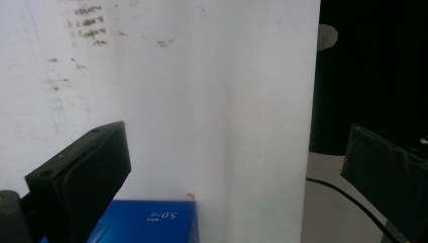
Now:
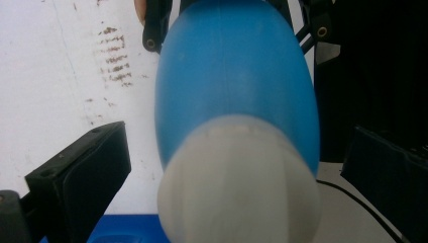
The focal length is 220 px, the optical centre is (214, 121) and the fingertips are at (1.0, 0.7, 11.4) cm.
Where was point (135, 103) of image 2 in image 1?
[109, 67]
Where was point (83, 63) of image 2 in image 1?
[45, 12]
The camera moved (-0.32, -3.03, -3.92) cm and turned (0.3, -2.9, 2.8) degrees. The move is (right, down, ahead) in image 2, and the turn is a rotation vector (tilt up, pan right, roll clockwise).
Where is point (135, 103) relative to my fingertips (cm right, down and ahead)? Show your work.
Match in image 1: (109, 67)
Lens distortion: small
Without the rotation = (109, 67) rotated by (-0.3, 2.9, -2.8) degrees = (120, 74)
Shift in y = 74 - 103 = -29 px
Pixels from centre = 74 - 121 = -47 px
Depth = (focal length · move down - pixels from centre · move ahead) / shift = (220 · (-3.03) - (-47) · (-3.92)) / (-29) = (-666.6 - 184.24) / (-29) = -850.84 / (-29) = 29.3 cm
Right of the camera = (x - centre x) · depth / focal length = (135 - 214) · 29.3 / 220 = -10.5 cm
Down from the camera = (y - centre y) · depth / focal length = (103 - 121) · 29.3 / 220 = -2.4 cm
Offset = (right, down, depth) - fingertips = (-10.5, -2.4, 29.3) - (1.0, 0.7, 11.4) = (-11.5, -3.1, 17.9) cm
Is that point where the fingertips would close? no
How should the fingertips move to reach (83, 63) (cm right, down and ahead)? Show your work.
Match in image 1: (45, 12)
Lens distortion: small
Without the rotation = (45, 12) rotated by (-0.3, 2.9, -2.8) degrees = (58, 25)
Shift in y = 25 - 63 = -38 px
Pixels from centre = 25 - 121 = -96 px
Depth = (focal length · move down - pixels from centre · move ahead) / shift = (220 · (-3.03) - (-96) · (-3.92)) / (-38) = (-666.6 - 376.32) / (-38) = -1042.92 / (-38) = 27.4 cm
Right of the camera ≈ -16.5 cm
Down from the camera ≈ -7.4 cm
Offset = (right, down, depth) - fingertips = (-16.5, -7.4, 27.4) - (1.0, 0.7, 11.4) = (-17.5, -8.1, 16.0) cm
Is that point where the fingertips would close? no
